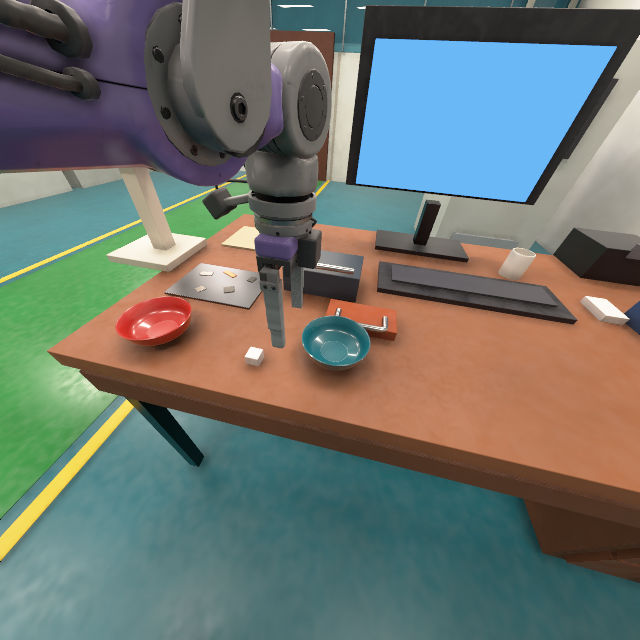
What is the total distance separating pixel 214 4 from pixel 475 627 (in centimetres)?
138.6

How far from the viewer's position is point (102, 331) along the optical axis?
555 millimetres

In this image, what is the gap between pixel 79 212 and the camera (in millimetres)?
3134

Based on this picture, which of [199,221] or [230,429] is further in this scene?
[199,221]

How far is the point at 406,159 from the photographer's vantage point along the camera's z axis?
0.82m

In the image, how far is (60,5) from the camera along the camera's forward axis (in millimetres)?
70

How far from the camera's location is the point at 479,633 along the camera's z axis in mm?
737

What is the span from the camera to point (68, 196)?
3586mm

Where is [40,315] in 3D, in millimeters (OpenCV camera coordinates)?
(-1985, -32, 1660)

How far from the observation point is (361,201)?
424.0 centimetres

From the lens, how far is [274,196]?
217 millimetres

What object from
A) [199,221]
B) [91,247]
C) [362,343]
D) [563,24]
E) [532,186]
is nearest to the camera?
[362,343]

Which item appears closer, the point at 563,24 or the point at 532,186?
the point at 563,24

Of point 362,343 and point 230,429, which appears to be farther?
point 230,429

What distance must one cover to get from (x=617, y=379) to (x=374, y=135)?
942mm

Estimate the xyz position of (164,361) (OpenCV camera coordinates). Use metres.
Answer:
(-0.333, 0.089, 0.501)

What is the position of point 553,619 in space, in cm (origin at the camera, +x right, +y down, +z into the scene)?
(76.5, 98.1, 76.6)

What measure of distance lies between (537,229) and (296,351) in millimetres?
2656

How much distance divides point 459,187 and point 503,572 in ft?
4.56

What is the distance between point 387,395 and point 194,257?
31.04 inches

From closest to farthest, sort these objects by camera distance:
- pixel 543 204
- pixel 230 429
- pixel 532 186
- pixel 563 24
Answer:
pixel 563 24 → pixel 532 186 → pixel 230 429 → pixel 543 204

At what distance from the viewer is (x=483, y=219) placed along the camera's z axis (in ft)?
6.93

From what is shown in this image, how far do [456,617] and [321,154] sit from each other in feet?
20.14
